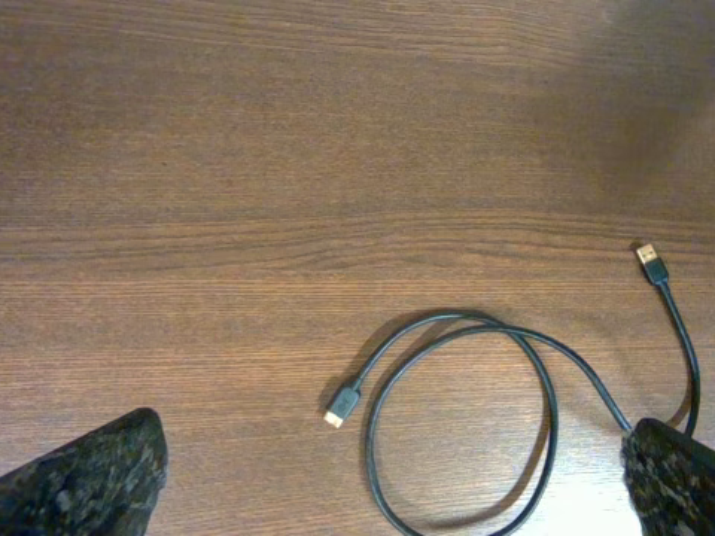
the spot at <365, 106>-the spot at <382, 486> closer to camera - The spot at <382, 486>.
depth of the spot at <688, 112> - 0.397 m.
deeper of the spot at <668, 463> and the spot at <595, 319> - The spot at <595, 319>.
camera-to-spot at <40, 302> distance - 0.323 m.
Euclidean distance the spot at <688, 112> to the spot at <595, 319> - 0.214 m.
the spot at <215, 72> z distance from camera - 0.365 m.
